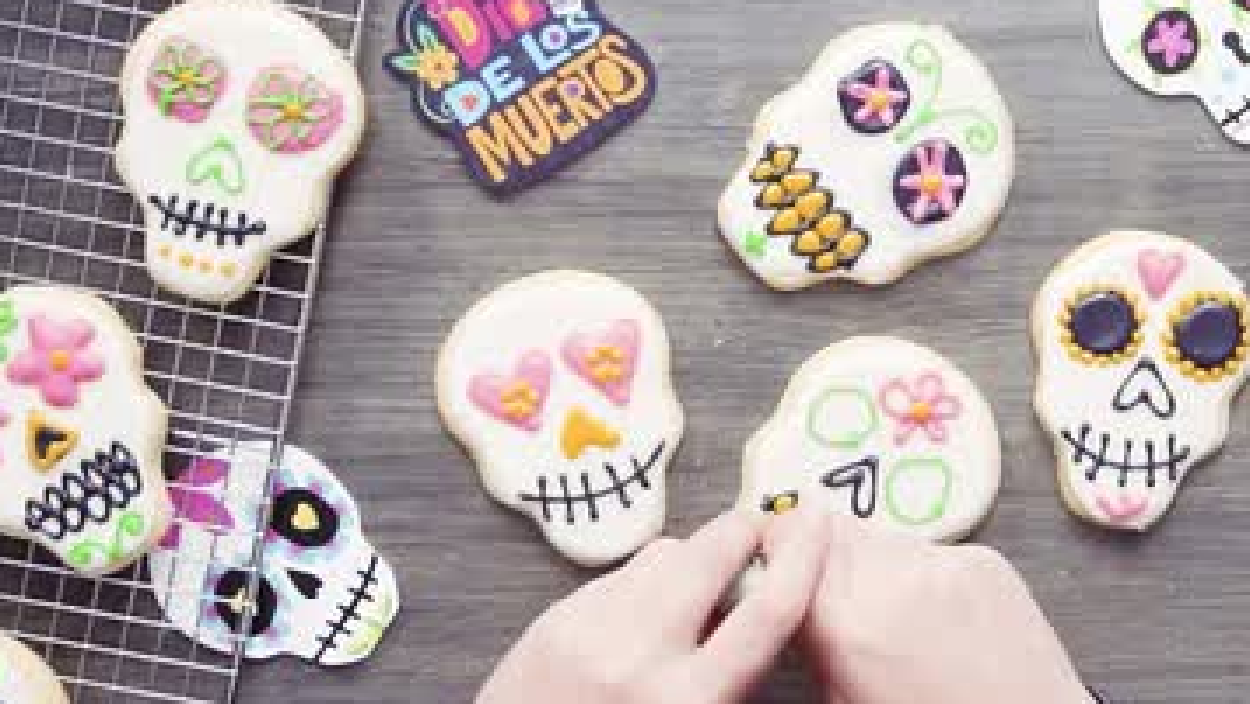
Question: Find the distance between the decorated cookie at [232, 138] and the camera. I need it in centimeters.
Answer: 86.0 cm.

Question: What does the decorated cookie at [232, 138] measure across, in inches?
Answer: 2.6 in.

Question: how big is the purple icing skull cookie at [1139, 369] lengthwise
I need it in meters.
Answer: 0.088 m.

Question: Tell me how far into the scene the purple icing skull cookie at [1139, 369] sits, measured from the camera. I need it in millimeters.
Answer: 883 mm.

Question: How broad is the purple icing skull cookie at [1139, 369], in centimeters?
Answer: 6.1 cm.

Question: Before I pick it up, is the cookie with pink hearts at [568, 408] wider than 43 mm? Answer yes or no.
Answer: Yes.

